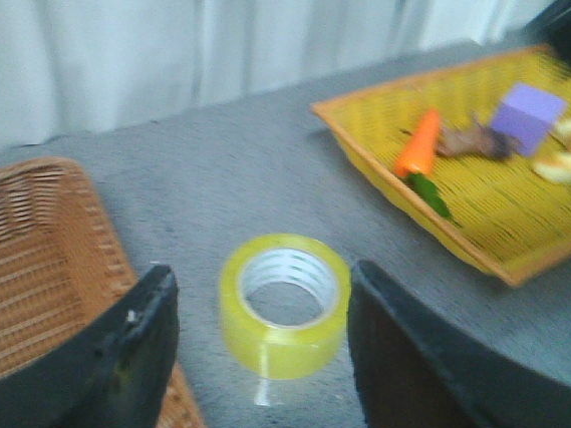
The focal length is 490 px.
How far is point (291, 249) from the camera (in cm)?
43.3
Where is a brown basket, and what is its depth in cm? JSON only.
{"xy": [26, 228], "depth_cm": 45.6}
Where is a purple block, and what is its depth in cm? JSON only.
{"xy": [526, 115], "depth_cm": 58.3}
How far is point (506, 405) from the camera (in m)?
0.057
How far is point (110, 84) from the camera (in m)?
0.567
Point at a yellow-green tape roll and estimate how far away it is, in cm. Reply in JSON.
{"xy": [278, 351], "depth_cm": 36.8}
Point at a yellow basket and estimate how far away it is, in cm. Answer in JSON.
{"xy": [517, 226], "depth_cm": 52.6}
